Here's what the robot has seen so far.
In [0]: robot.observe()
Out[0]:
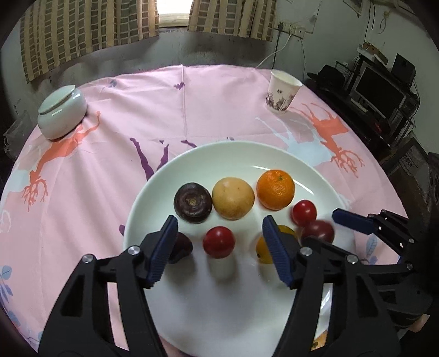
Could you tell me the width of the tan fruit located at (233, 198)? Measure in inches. 1.8 inches
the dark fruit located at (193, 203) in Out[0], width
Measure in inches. 1.6 inches
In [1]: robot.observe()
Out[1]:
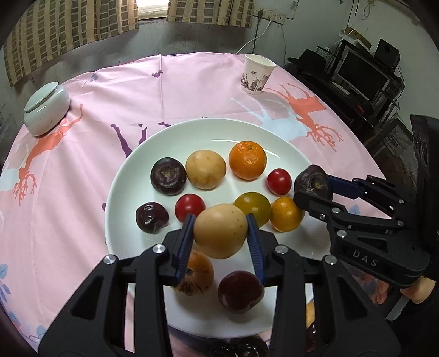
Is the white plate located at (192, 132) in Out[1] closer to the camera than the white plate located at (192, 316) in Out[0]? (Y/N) N
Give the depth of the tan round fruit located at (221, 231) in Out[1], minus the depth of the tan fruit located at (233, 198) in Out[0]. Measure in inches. -2.8 inches
